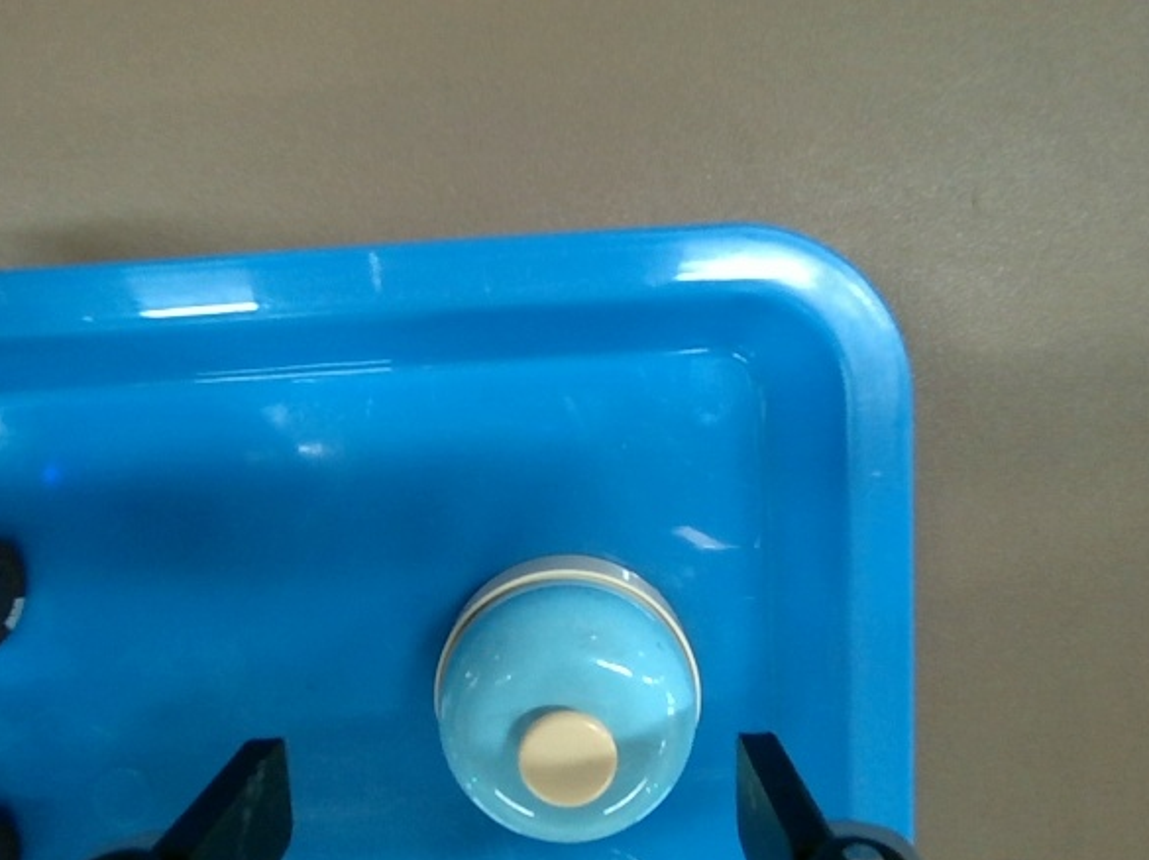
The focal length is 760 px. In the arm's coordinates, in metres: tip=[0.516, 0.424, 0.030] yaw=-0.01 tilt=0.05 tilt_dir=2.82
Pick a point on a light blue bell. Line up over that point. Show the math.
Light blue bell: pixel (568, 727)
Going straight down, the gripper lands at: (512, 748)
Gap right in the image ≈ 0.013 m
Gap up in the image ≈ 0.008 m
Image right, in the arm's axes = (cos(yaw), sin(yaw)) = (cos(-0.01), sin(-0.01)) = (1.000, -0.010)
Image up, in the arm's axes = (-sin(yaw), cos(yaw)) = (0.010, 1.000)
Move = gap right × image right + gap up × image up = 0.013 × (1.000, -0.010) + 0.008 × (0.010, 1.000) = (0.013, 0.008) m
Target = tip + move = (0.516, 0.424) + (0.013, 0.008) = (0.529, 0.432) m
Length of the move = √(0.013² + 0.008²) = 0.015 m
Already lined up (within 0.02 m)? 0.015 < 0.02, so yes
